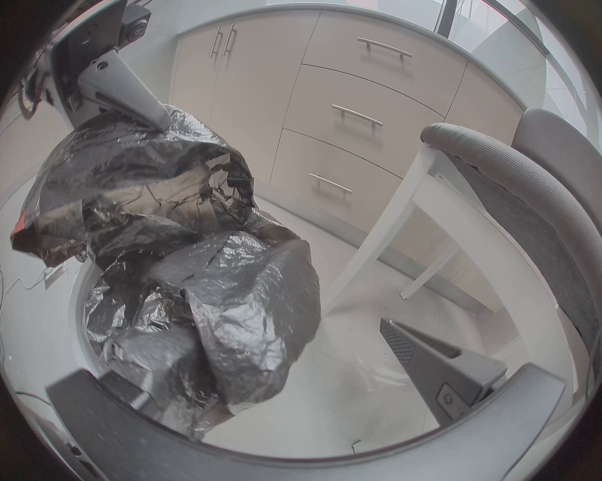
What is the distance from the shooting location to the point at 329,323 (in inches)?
15.60

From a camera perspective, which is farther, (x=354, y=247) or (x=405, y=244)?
(x=354, y=247)

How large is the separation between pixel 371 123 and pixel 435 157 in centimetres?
34.1

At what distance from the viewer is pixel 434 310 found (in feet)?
1.731

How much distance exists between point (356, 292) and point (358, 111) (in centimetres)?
55.5

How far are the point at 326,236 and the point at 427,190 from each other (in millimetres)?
521

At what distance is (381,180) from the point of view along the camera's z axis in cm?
45.9

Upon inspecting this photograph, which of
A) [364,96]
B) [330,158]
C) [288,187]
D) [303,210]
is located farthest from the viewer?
[303,210]

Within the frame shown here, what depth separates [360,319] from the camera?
42.8cm

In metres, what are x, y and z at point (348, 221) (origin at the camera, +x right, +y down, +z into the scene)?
(0.172, -0.070, 0.579)

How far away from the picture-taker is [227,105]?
0.497 m

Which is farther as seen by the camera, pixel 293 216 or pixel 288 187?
pixel 293 216

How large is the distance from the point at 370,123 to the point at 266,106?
0.353 m

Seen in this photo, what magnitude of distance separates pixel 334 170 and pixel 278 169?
212 millimetres

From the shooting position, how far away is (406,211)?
0.631ft

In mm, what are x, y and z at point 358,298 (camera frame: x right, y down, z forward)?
(181, 183, 485)

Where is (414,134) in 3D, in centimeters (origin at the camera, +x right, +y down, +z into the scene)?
(31.4, -29.8, 34.7)

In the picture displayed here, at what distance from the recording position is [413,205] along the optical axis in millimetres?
187

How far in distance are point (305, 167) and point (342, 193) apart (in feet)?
0.515

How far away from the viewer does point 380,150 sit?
0.414 m

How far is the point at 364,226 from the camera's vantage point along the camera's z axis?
564mm

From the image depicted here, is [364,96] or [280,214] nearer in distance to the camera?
[364,96]

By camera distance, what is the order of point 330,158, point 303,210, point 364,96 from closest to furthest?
point 364,96 → point 330,158 → point 303,210
